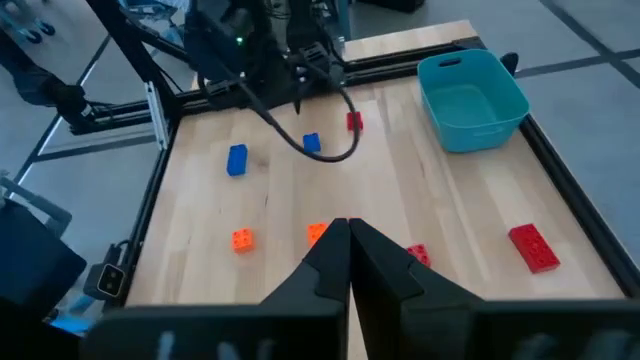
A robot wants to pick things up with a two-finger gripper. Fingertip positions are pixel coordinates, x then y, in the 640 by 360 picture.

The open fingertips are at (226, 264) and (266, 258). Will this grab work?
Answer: No

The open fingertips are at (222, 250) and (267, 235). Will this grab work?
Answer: Yes

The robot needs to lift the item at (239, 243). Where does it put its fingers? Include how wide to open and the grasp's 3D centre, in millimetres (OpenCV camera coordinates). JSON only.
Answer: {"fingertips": [[230, 245], [260, 239]], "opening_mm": 53, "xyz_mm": [-123, 107, 550]}

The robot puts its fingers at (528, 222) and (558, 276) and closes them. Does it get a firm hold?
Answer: Yes

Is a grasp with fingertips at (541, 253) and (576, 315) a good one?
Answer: No

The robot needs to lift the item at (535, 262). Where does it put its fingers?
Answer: [[500, 239], [560, 257]]

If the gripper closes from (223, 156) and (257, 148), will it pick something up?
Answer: Yes

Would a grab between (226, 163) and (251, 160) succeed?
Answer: Yes

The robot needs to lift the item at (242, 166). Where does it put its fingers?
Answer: [[223, 162], [255, 159]]

